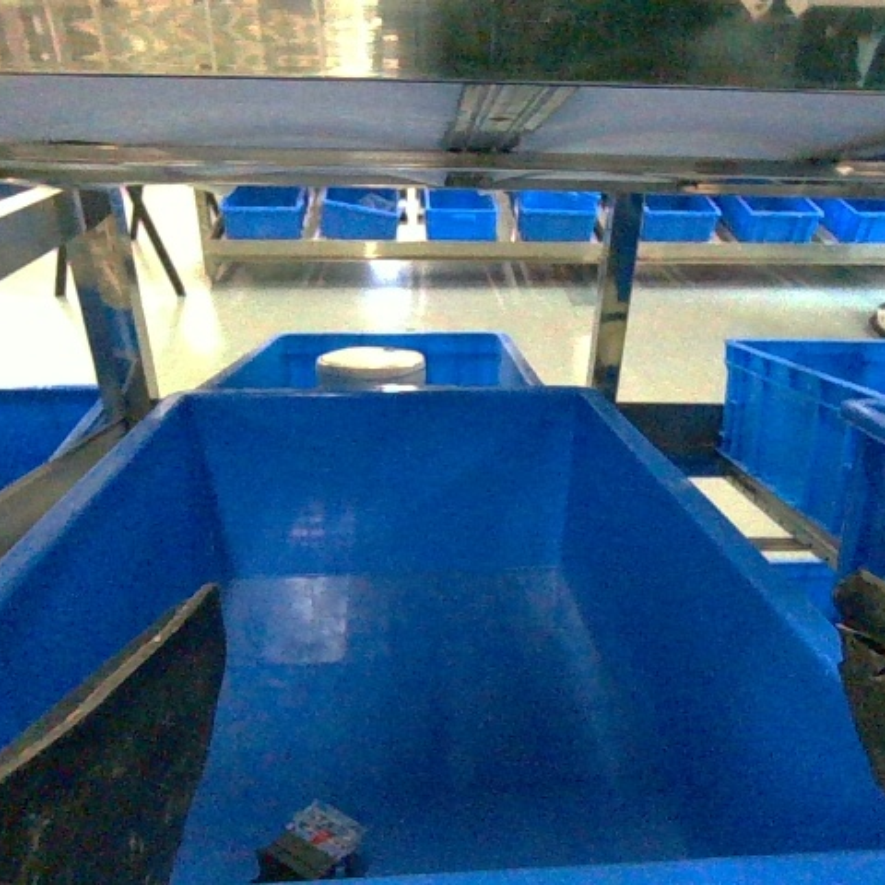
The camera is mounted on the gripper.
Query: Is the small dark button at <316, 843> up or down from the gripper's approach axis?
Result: Down
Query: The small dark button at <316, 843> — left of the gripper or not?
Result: Yep
